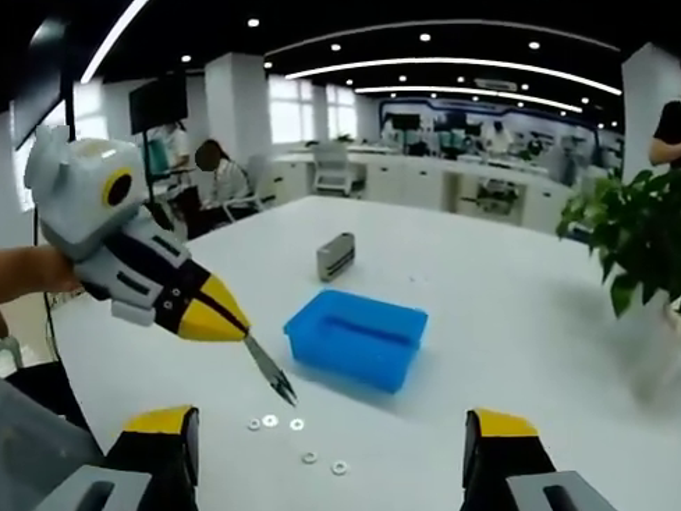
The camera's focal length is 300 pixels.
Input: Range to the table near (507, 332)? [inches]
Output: ~16.7 in.
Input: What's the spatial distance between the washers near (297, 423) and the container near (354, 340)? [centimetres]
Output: ~16.3 cm.
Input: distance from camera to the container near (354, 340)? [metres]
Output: ~0.425 m.
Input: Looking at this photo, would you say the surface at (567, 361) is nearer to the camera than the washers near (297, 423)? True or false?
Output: False.
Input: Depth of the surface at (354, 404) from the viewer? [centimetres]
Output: ~31.8 cm.
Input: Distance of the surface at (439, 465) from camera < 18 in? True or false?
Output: True.
